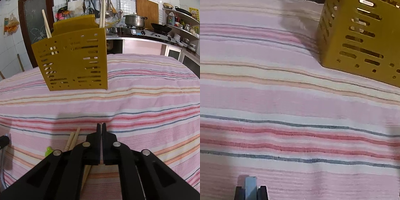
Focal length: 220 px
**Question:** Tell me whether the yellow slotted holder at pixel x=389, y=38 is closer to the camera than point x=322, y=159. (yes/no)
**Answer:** No.

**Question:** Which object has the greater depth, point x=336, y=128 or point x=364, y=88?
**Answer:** I think point x=364, y=88.

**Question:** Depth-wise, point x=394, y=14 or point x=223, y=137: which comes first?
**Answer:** Looks like point x=223, y=137.

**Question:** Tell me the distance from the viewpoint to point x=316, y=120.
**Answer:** That's 18 cm.

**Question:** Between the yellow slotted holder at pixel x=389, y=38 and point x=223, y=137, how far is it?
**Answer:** Around 19 cm, point to point.

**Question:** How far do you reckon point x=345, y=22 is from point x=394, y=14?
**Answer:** Close to 5 cm.

